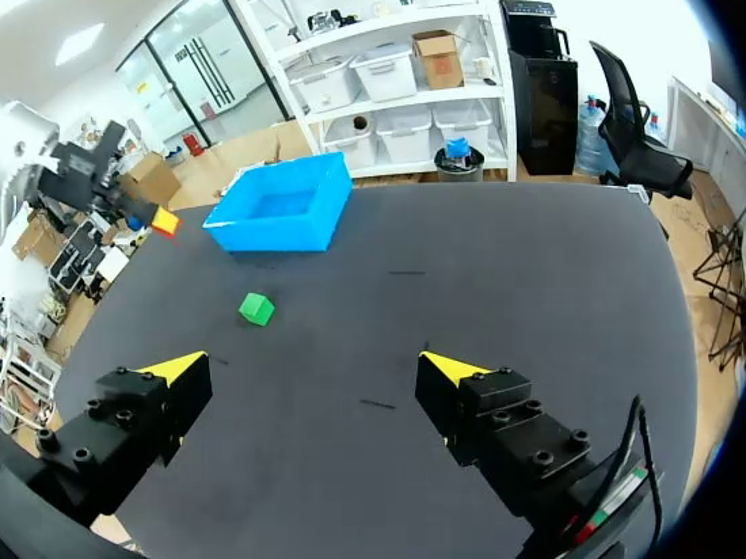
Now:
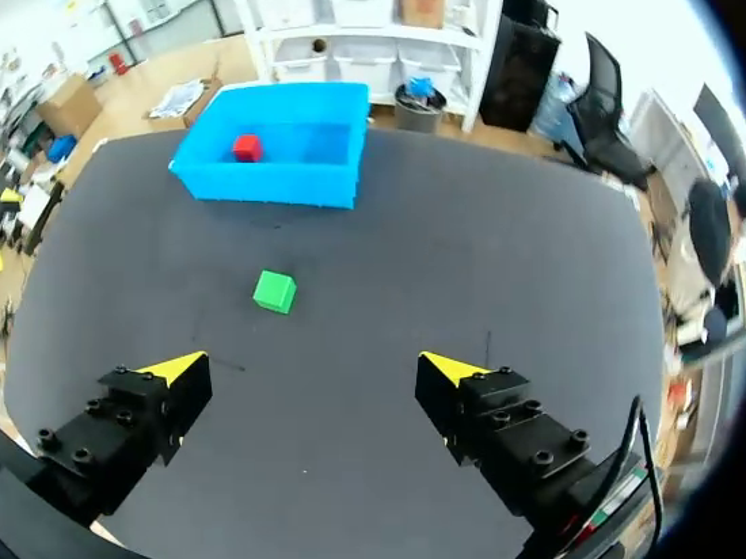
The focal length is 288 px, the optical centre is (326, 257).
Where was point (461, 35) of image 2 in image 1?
[484, 87]
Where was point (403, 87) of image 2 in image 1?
[442, 151]
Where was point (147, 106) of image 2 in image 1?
[219, 185]
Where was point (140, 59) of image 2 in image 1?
[214, 141]
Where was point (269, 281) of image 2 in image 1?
[251, 300]
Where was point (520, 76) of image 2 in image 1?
[555, 116]
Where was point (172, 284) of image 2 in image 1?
[200, 308]
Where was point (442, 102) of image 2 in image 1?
[481, 159]
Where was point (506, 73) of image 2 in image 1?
[540, 116]
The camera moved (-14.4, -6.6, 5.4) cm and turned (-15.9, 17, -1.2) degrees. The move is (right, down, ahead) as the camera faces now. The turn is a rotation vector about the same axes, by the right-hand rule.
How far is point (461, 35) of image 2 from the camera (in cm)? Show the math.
Match in image 1: (484, 87)
Lens distortion: too large to triangulate
Estimated depth ≈ 86.1 cm
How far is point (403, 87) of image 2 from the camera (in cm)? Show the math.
Match in image 1: (442, 151)
Lens distortion: too large to triangulate
Estimated depth ≈ 116.1 cm
